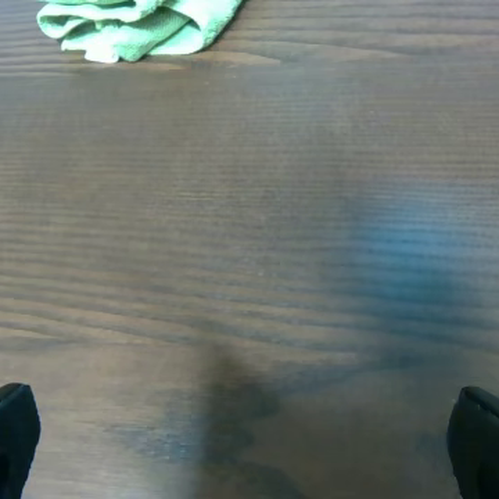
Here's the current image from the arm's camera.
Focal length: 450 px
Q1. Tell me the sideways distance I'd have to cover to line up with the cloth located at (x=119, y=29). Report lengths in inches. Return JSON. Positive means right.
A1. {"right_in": -2.9}

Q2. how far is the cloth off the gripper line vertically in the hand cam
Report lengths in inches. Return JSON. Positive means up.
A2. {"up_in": 2.9}

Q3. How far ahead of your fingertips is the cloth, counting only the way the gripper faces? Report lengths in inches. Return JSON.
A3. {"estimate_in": 9.6}

